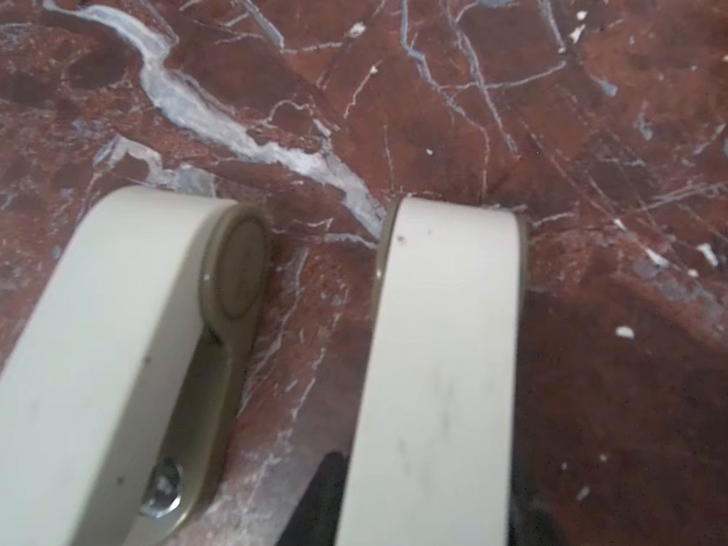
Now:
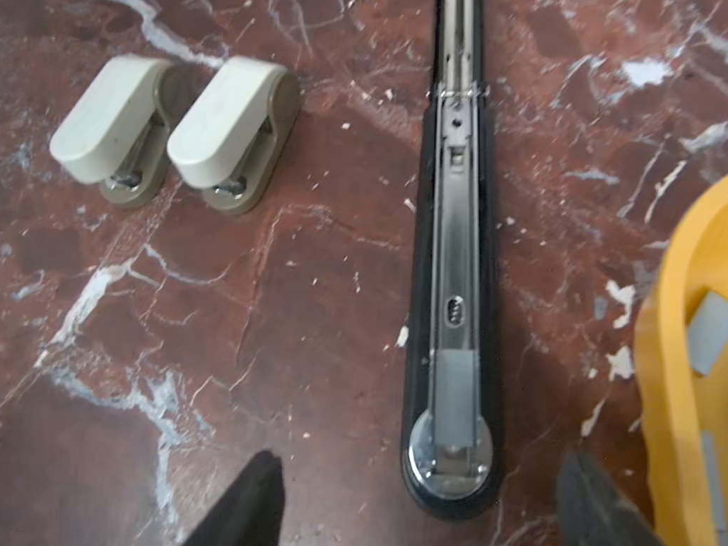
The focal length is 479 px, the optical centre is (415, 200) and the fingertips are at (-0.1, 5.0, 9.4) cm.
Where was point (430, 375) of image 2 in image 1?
out of view
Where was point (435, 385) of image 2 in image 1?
out of view
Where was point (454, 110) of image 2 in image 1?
out of view
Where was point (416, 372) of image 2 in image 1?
out of view
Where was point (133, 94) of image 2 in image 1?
[160, 321]
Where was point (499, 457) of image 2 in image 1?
out of view
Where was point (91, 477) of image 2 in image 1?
out of view
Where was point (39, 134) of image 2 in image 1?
out of view
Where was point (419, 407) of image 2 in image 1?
out of view
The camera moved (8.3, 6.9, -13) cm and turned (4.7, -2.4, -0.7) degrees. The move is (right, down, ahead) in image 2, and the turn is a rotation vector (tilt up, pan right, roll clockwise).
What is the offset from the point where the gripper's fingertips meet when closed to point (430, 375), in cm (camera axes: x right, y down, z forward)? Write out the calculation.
Match in image 1: out of view, so can't triangulate
Depth by eye ≈ 15.5 cm
Right of the camera ≈ 0.5 cm
Down from the camera ≈ 5.3 cm
Offset = (right, down, depth) - fingertips = (0.5, 5.3, 15.5) - (-0.1, 5.0, 9.4) = (0.6, 0.3, 6.1) cm
Is that point where the fingertips would close? no
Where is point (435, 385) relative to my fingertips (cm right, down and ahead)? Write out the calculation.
Match in image 1: out of view, so can't triangulate
Depth by eye ≈ 15.4 cm
Right of the camera ≈ 0.7 cm
Down from the camera ≈ 5.5 cm
Offset = (right, down, depth) - fingertips = (0.7, 5.5, 15.4) - (-0.1, 5.0, 9.4) = (0.8, 0.5, 6.0) cm
Is that point where the fingertips would close? no
